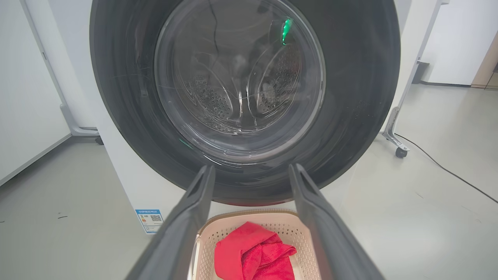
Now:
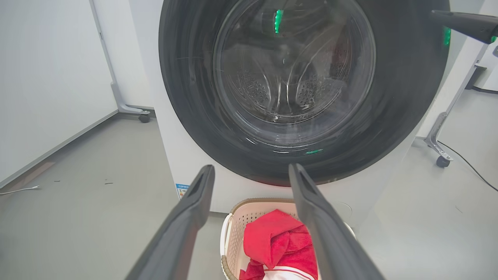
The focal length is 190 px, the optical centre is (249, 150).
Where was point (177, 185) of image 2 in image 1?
[137, 211]
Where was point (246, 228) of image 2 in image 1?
[217, 247]
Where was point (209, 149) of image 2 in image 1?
[165, 169]
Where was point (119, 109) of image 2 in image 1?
[72, 132]
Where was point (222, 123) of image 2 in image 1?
[177, 140]
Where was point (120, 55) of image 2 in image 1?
[68, 75]
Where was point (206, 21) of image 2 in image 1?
[144, 35]
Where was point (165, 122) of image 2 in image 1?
[113, 146]
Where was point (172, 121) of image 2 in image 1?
[122, 142]
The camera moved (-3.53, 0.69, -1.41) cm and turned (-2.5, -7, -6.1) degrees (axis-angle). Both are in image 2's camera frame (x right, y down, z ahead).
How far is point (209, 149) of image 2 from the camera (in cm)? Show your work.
In image 1: (165, 169)
Lens distortion: small
Without the rotation = (165, 169) rotated by (2.5, 7, 6.1) degrees = (191, 153)
Disparity in x = 191 - 209 = -18 px
Pixels from centre = 191 - 249 = -58 px
Depth = (focal length · move right - pixels from centre · move ahead) / disparity = (190 · (-3.53) - (-58) · (-1.41)) / (-18) = (-670.7 - 81.78) / (-18) = -752.48 / (-18) = 41.8 cm
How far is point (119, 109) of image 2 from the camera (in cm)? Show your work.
In image 1: (72, 132)
Lens distortion: too large to triangulate
Depth by eye ≈ 105.3 cm
